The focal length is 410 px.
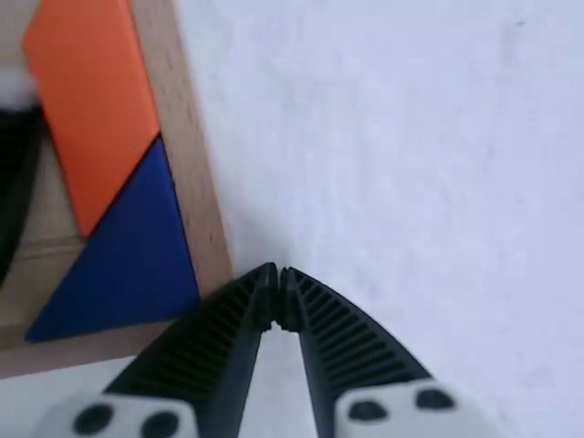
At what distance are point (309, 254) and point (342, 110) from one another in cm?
4.2

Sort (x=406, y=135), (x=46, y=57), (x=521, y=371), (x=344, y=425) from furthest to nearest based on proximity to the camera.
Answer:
(x=521, y=371), (x=406, y=135), (x=46, y=57), (x=344, y=425)

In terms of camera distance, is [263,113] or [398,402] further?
[263,113]

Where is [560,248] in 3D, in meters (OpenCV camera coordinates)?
(0.081, 0.009, 0.131)

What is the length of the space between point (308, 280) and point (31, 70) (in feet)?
0.281

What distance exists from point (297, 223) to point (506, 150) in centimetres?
6.5

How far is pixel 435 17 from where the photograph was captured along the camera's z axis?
10.9cm

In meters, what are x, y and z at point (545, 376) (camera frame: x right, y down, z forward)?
(0.084, 0.054, 0.142)

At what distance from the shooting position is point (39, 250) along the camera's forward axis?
0.109 metres

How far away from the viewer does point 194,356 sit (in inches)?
3.40

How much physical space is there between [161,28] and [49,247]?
0.064m

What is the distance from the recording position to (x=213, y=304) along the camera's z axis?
10.2cm

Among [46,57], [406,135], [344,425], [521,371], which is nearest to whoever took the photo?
[344,425]

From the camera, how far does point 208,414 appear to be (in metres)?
0.073

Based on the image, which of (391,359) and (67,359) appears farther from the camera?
(67,359)

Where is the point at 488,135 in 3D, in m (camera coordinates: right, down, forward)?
(0.053, -0.024, 0.119)

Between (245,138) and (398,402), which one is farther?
(245,138)

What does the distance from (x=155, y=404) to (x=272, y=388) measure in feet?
0.243

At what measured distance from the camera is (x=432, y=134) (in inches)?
4.61

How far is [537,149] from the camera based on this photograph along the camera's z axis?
0.398ft

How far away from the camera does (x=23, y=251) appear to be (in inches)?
4.28

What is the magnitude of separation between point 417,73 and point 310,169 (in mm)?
39

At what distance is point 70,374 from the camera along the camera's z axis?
125mm
